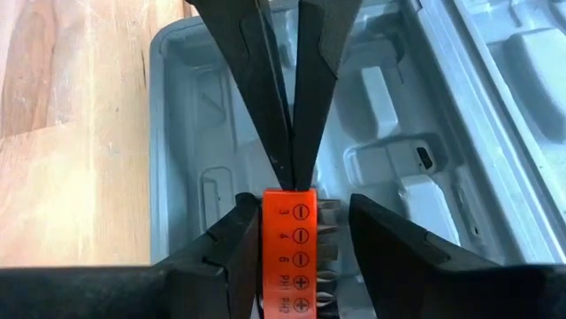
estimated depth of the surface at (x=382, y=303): 3 inches
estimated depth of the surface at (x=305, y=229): 4 inches
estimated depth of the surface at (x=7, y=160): 6 inches
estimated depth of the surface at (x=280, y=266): 4 inches
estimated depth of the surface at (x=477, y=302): 2 inches
